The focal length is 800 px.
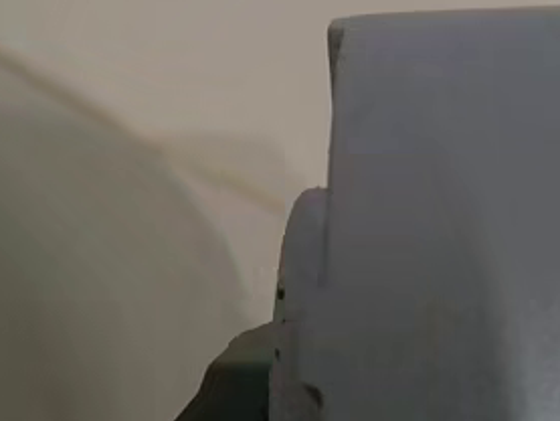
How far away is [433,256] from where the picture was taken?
0.063 metres

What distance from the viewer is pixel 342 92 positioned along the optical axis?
0.247 ft

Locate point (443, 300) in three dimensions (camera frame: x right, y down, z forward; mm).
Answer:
(13, 7, 61)

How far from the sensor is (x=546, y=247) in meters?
0.062

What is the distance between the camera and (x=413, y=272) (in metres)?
0.063

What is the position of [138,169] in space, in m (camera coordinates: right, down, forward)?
(-0.034, -0.010, 0.202)

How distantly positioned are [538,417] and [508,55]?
0.120 ft

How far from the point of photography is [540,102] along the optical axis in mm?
71

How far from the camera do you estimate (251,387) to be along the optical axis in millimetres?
74

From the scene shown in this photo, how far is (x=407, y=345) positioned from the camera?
0.197ft

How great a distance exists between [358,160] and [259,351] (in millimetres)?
23

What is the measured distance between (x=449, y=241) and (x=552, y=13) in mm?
33

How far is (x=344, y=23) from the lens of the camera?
8.5 cm

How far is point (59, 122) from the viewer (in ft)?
0.654

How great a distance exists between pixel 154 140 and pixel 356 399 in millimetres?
160

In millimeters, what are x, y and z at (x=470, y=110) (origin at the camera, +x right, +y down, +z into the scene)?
(17, -9, 71)
